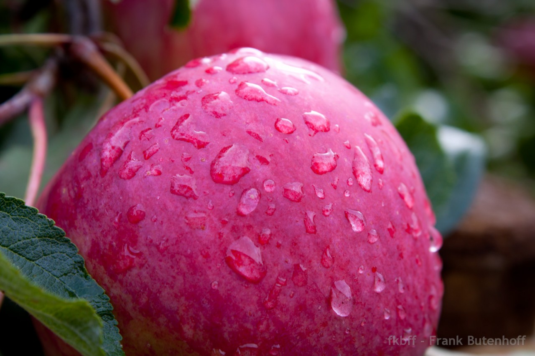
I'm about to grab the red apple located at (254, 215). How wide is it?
2.7 inches.
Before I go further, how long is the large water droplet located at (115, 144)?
0.5 inches.
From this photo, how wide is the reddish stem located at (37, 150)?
0.1 inches.
